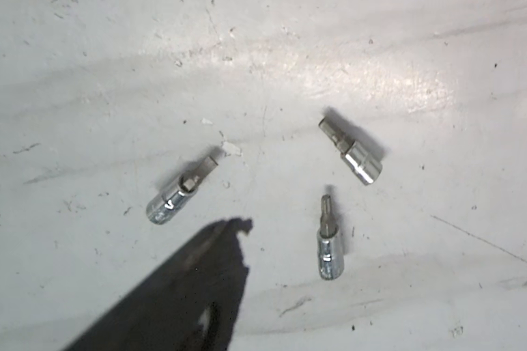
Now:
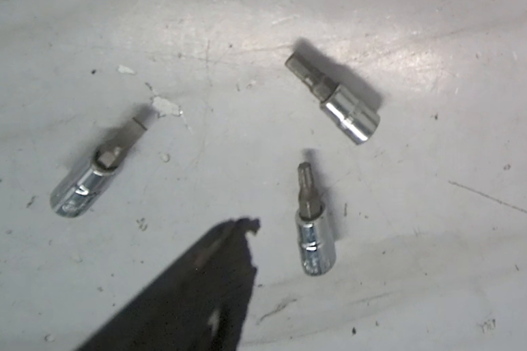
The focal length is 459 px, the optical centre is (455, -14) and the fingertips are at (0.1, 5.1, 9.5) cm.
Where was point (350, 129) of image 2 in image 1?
[361, 174]
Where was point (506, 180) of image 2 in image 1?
[473, 217]
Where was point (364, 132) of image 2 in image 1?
[371, 177]
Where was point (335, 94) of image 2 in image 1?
[352, 148]
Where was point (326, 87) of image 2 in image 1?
[346, 143]
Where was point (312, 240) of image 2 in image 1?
[328, 252]
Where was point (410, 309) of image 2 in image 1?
[397, 313]
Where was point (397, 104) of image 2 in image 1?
[395, 157]
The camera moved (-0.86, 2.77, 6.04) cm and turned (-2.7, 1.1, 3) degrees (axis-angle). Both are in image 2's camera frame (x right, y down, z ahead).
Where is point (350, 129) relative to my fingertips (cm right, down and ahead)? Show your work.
Same point in image 1: (361, 174)
Lens distortion: small, but non-square pixels can throw off triangulation
Estimated depth ≈ 14.0 cm
Right of the camera ≈ -3.2 cm
Down from the camera ≈ 4.1 cm
Offset = (right, down, depth) - fingertips = (-3.2, 4.1, 14.0) - (0.1, 5.1, 9.5) = (-3.3, -1.0, 4.5) cm
Would closing now pinch that exact spot? no
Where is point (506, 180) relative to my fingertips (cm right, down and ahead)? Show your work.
Same point in image 1: (473, 217)
Lens distortion: small
Without the rotation = (473, 217) rotated by (2.7, -1.1, -3) degrees = (475, 189)
Disparity in x = 475 - 506 = -31 px
Pixels from centre = 475 - 455 = 20 px
Depth = (focal length × move right - pixels from centre × move ahead) / disparity = (459 × (-0.86) - 20 × 6.04) / (-31) = (-394.74 - 120.8) / (-31) = -515.54 / (-31) = 16.6 cm
Right of the camera ≈ 1.9 cm
Down from the camera ≈ 6.5 cm
Offset = (right, down, depth) - fingertips = (1.9, 6.5, 16.6) - (0.1, 5.1, 9.5) = (1.8, 1.4, 7.1) cm
Would closing now pinch that exact spot? no
